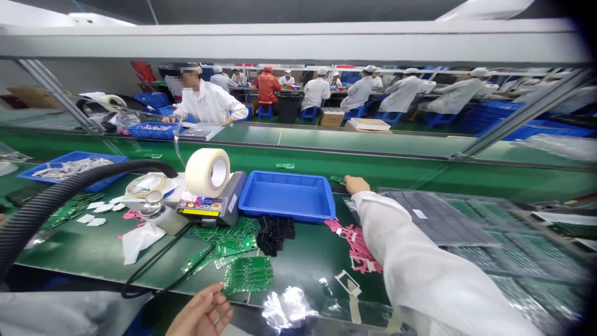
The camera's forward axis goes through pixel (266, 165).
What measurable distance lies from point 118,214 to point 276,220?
1.573 feet

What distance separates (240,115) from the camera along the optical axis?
120.9 centimetres

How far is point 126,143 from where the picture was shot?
106.6 centimetres

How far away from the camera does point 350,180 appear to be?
19.39 inches

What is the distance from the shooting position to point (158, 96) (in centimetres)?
346.5

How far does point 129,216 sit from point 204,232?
238mm

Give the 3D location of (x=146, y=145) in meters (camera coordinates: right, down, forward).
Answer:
(-0.819, -0.181, 0.991)

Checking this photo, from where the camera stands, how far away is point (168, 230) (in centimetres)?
35.4

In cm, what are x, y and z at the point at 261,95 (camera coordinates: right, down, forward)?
(-9.7, -202.1, 313.5)

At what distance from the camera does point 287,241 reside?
0.359 meters

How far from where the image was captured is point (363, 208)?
0.365 meters

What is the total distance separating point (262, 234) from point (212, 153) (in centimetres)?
28.1

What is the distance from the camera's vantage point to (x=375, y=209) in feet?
1.110

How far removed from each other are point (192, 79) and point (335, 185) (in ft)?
4.089

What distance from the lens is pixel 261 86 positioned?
3050mm

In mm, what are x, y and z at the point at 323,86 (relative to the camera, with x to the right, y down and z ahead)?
(1141, -2114, 2898)
